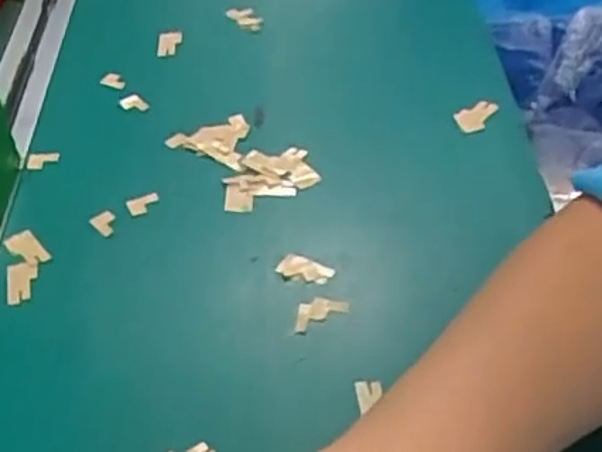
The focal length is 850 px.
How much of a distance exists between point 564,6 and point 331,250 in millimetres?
408

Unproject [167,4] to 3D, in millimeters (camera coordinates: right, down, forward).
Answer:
(-125, -206, 778)

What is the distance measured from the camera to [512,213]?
40.86 inches

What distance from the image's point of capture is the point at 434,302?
1.056 metres

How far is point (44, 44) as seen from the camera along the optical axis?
58.0 cm

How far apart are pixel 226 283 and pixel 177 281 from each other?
0.060m

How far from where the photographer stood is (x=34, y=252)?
44.8cm

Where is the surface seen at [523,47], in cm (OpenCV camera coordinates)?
(22.1, -17.9, 86.9)

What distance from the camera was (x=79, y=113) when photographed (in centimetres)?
53.3

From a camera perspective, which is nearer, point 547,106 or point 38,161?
point 38,161

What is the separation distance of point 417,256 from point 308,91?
24.7cm

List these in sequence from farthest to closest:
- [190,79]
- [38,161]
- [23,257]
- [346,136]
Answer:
[346,136], [190,79], [38,161], [23,257]

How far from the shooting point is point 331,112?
0.964 m

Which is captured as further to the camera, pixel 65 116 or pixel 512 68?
pixel 512 68

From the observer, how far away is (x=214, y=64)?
83.3cm

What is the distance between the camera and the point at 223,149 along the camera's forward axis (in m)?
0.507

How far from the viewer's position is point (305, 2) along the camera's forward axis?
0.850 metres

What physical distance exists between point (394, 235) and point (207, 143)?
1.727 ft

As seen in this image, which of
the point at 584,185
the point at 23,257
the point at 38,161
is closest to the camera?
the point at 584,185

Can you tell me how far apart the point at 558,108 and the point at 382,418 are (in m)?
0.658

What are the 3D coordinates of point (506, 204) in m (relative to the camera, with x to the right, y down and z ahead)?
(0.241, -0.026, 1.025)

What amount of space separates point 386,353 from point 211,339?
0.716 ft
